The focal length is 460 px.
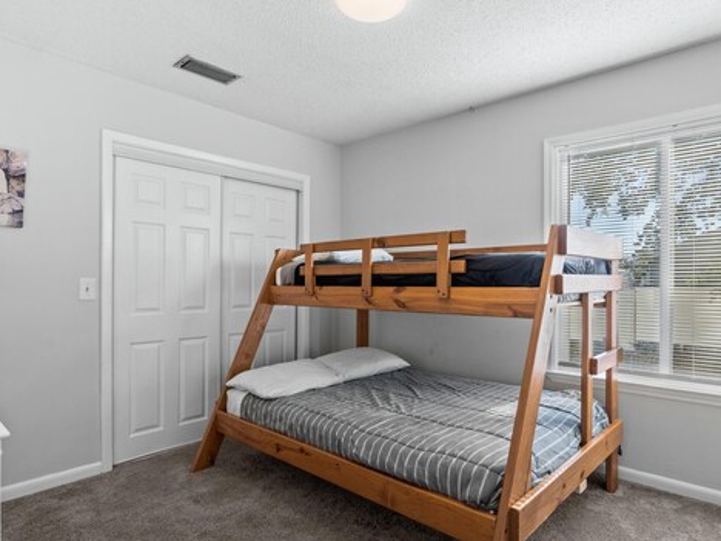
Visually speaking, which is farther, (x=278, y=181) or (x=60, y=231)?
(x=278, y=181)

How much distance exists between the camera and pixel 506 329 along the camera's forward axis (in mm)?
3049

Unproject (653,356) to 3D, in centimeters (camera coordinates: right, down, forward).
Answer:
(164, 48, 254)

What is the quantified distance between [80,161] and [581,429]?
3.01m

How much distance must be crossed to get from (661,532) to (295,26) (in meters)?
2.89

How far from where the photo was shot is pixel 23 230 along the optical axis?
248 centimetres

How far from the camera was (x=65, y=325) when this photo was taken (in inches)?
103

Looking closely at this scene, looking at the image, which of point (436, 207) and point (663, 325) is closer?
point (663, 325)

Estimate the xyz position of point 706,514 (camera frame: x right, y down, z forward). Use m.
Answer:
(1.68, 1.18, 2.18)

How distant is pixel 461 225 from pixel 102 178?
2.33 m

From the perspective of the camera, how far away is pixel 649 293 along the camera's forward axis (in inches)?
101

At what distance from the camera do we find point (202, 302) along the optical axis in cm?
330

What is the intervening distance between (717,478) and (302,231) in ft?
10.3

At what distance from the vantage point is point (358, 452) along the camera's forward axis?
202cm

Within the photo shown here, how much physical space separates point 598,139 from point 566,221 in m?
0.50

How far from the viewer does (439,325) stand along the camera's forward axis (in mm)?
3414

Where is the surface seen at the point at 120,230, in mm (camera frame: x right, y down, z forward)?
(-1470, -243, 2881)

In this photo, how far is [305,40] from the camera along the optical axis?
2.38 metres

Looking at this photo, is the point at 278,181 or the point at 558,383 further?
the point at 278,181

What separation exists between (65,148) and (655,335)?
345cm

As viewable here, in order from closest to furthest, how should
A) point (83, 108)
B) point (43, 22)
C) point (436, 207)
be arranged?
point (43, 22)
point (83, 108)
point (436, 207)

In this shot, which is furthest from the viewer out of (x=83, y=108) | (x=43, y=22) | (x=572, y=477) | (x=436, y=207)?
(x=436, y=207)

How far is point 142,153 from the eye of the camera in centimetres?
296
